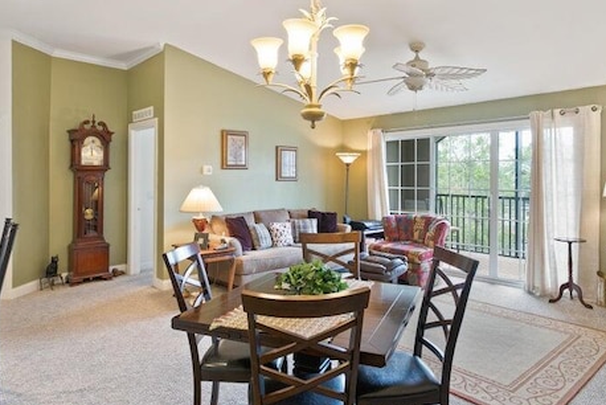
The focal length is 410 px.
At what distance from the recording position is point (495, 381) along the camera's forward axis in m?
2.87

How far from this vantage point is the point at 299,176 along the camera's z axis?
6.66 meters

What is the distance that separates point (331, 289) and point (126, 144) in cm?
484

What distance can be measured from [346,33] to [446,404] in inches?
75.3

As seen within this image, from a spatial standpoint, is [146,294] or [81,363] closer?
[81,363]

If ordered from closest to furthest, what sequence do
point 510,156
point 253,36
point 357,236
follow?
point 357,236 < point 253,36 < point 510,156

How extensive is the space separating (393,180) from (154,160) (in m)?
3.70

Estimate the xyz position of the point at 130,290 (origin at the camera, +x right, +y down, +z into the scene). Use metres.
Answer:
(-2.08, 1.05, 5.08)

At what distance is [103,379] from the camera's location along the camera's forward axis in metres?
2.91

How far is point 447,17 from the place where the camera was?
3525 millimetres

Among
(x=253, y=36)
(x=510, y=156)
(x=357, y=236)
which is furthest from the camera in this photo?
(x=510, y=156)

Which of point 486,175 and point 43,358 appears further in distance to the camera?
point 486,175

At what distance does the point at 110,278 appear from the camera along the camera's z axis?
5570 mm

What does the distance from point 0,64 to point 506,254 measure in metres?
6.68

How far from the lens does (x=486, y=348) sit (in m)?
3.41

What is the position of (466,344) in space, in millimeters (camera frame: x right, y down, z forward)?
(1354, 1168, 3481)

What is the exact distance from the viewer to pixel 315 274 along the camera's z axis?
6.69ft

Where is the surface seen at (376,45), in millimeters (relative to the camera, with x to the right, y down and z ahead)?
(767, -1638, 4193)

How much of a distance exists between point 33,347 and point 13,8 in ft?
10.7

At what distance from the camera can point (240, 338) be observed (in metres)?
1.71

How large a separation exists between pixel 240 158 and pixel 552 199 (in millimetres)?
3976

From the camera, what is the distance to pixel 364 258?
4.86m

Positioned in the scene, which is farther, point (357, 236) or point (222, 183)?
point (222, 183)
